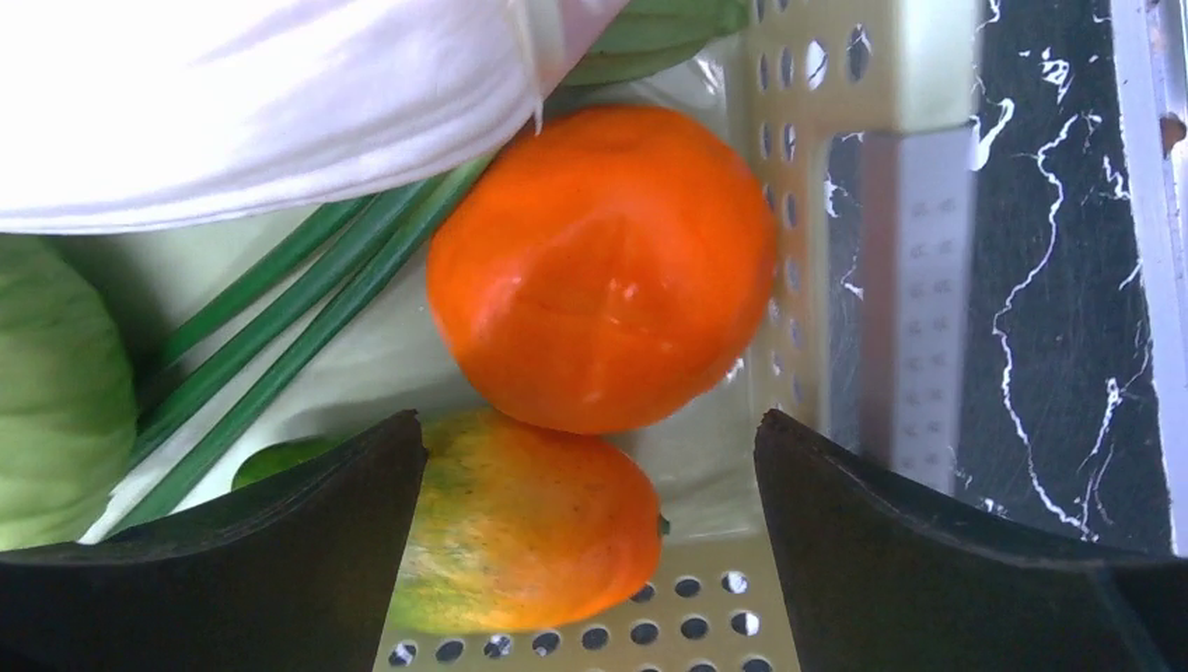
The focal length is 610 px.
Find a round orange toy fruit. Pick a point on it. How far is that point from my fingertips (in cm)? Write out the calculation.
Where the fingertips would meet: pixel (587, 420), depth ≈ 14.9 cm
Round orange toy fruit: pixel (604, 244), depth ≈ 12.6 cm
Ahead = object depth - fingertip depth = 12.6 - 14.9 = -2.3 cm
Right of the fingertips ≈ 0.4 cm
Down from the fingertips ≈ -3.9 cm
Total distance = √(ahead² + right² + down²) = √((-2.3)² + 0.4² + (-3.9)²) = 4.5 cm
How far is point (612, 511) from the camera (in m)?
0.156
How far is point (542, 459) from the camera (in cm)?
15.4
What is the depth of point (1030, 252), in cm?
17.5
